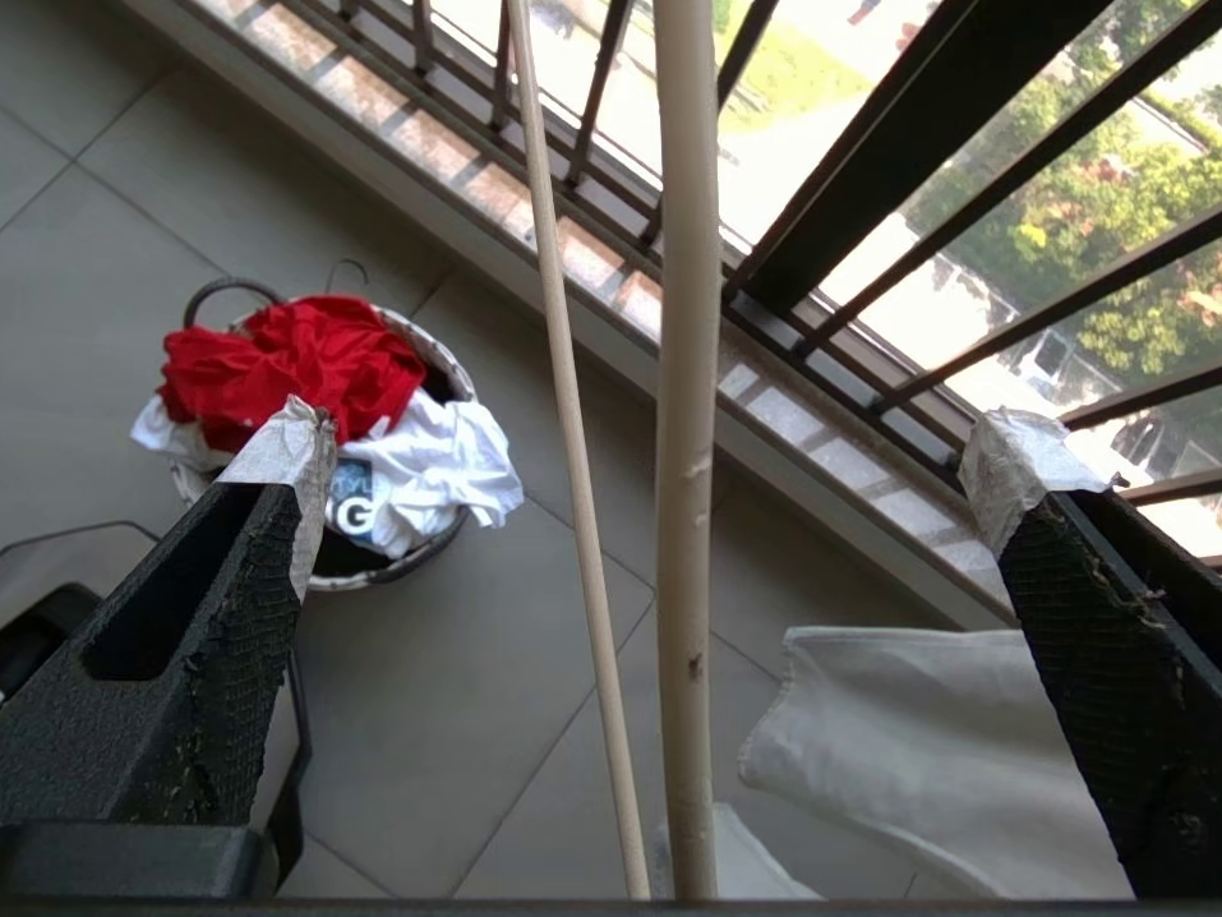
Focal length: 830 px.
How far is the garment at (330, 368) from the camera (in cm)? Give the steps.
Actual size ~ 29.4 cm
Edges: (164, 382), (424, 361)
Apparent size = sqrt((424 - 164)**2 + (382 - 361)**2) = 261 px
Distance from the camera = focal length * actual size / apparent size = 830 * 29.4 / 261 = 93.5 cm
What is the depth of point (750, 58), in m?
0.791
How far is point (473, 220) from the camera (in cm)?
117.1
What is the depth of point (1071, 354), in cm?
85.5
